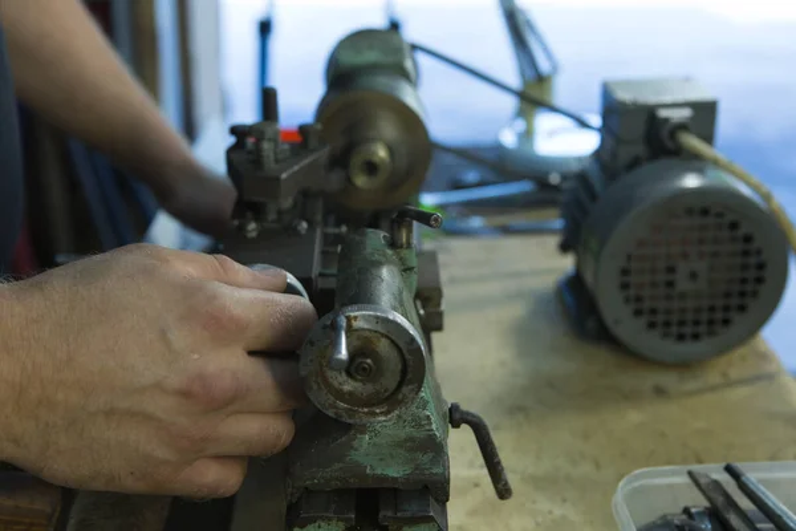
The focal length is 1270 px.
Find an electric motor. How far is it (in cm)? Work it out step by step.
Location: (670, 234)
Endpoints: (620, 82), (713, 356)
Apparent size = sqrt((713 - 620)^2 + (356 - 82)^2) = 289 px
Physical size: about 20.4 cm
Distance = focal length * physical size / apparent size = 1270 * 20.4 / 289 = 89.6 cm
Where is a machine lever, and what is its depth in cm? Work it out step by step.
Location: (483, 448)
Endpoints: (457, 404), (511, 495)
Apparent size = sqrt((511 - 457)^2 + (495 - 404)^2) = 106 px
Physical size: about 5.8 cm
Distance = focal length * physical size / apparent size = 1270 * 5.8 / 106 = 69.5 cm
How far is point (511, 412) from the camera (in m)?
0.872
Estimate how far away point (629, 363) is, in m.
0.928
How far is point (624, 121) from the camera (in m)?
0.927
